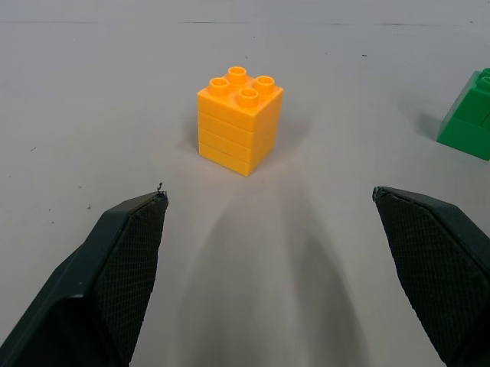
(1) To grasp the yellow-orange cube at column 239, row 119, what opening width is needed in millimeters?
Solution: 43 millimetres.
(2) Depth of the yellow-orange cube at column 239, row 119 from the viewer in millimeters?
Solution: 138 millimetres.
